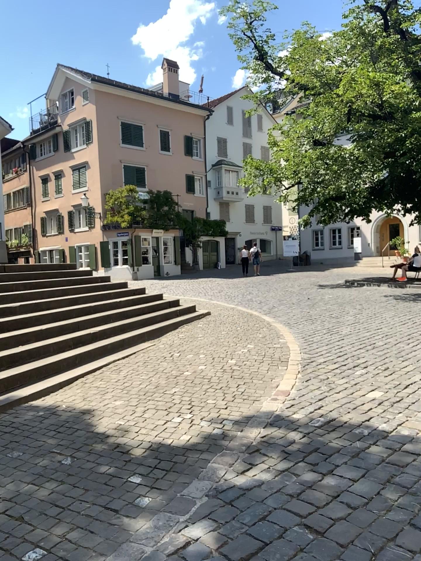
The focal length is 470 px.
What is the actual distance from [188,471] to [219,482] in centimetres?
27

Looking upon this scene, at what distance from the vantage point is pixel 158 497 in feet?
9.48

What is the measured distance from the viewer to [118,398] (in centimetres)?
468

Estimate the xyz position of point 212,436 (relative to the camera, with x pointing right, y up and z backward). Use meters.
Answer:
(0.01, -1.28, -3.81)

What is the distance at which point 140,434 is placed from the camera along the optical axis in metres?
3.87

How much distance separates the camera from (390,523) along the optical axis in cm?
252

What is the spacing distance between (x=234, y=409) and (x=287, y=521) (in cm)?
182

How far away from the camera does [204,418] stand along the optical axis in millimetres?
4188

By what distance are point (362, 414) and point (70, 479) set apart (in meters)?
2.50

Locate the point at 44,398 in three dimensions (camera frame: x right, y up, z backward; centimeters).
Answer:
(-167, -120, -468)

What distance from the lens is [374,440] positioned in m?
3.55

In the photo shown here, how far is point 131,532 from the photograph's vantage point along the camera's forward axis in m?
2.55

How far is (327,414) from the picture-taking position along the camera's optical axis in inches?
165

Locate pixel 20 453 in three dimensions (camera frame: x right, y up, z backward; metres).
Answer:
(-1.43, -1.31, -3.51)

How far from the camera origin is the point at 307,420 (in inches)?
160
